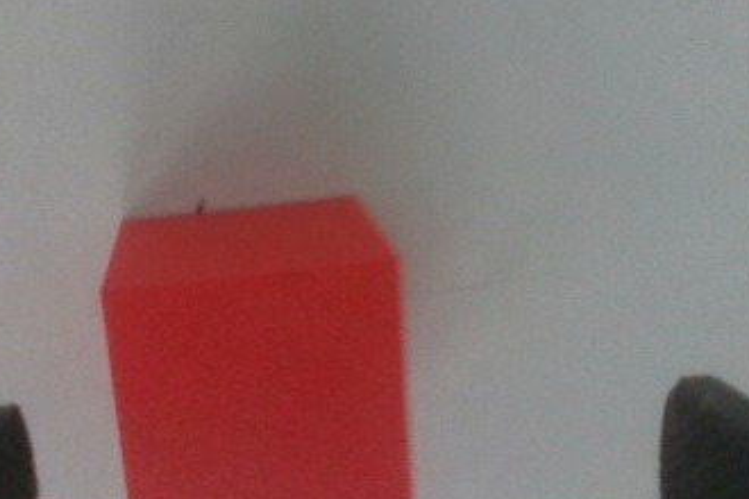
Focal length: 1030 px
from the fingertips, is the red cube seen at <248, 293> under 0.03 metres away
No.

